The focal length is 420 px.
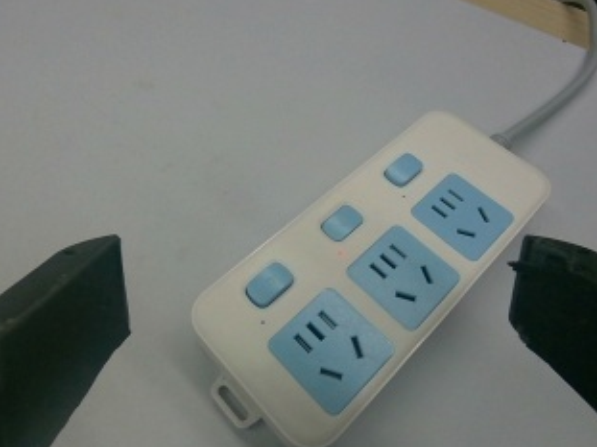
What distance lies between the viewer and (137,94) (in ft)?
0.826

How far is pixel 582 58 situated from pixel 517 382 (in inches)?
9.52

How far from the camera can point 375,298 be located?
16.1cm

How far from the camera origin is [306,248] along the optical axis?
17.1 centimetres

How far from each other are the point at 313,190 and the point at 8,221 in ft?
0.507

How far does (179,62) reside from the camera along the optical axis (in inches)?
10.63

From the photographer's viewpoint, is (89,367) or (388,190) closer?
(89,367)

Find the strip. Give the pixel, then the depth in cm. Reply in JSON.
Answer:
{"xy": [375, 275], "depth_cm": 16.6}

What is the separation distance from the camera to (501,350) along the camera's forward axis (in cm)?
18.5

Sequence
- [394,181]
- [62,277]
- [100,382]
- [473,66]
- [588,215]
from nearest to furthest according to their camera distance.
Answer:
[62,277], [100,382], [394,181], [588,215], [473,66]

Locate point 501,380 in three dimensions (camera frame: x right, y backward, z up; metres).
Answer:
(0.085, -0.178, -0.066)

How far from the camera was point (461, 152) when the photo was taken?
204mm

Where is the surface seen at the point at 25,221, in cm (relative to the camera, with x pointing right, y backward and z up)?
(-13.6, -20.1, 0.1)

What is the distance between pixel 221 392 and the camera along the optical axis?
0.163 meters

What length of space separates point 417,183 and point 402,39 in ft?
0.506

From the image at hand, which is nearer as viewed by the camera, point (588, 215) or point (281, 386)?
point (281, 386)

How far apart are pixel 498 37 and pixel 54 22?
31.5 cm

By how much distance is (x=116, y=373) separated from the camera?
0.167m
